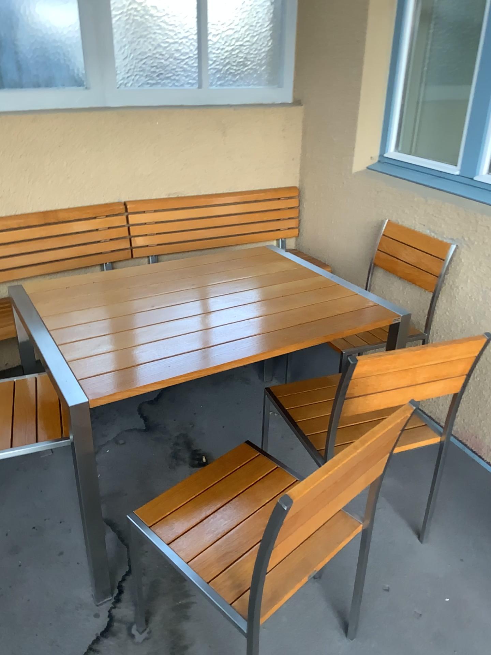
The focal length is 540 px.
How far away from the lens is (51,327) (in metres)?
1.75

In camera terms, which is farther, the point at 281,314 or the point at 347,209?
the point at 347,209

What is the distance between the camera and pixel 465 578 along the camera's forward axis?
178 cm

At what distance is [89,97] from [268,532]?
2473 millimetres

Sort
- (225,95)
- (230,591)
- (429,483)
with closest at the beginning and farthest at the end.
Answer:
(230,591) < (429,483) < (225,95)

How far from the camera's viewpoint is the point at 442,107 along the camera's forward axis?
3.06 metres

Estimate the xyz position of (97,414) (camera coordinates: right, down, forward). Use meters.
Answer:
(-0.68, 0.43, 2.49)

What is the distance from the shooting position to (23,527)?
6.38 feet

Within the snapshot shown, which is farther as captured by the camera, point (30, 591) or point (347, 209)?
point (347, 209)

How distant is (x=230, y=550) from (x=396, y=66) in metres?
2.56

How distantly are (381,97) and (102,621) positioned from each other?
8.43 ft

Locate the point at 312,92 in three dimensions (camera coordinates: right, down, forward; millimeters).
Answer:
(378, -1276, 3027)

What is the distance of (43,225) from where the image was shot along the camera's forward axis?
8.82 feet

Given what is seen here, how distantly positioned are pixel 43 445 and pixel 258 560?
0.87 meters

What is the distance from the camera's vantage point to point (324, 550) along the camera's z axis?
4.36ft

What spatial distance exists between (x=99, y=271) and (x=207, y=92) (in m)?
1.41

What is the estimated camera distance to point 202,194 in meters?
3.13

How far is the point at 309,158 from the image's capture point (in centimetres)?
316

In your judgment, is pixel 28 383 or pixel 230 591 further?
pixel 28 383

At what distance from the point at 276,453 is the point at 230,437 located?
0.22 meters

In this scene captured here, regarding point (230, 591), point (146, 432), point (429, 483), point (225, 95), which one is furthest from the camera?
point (225, 95)

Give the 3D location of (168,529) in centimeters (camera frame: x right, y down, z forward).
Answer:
(-19, 53, 137)

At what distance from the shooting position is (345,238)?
3.01 metres
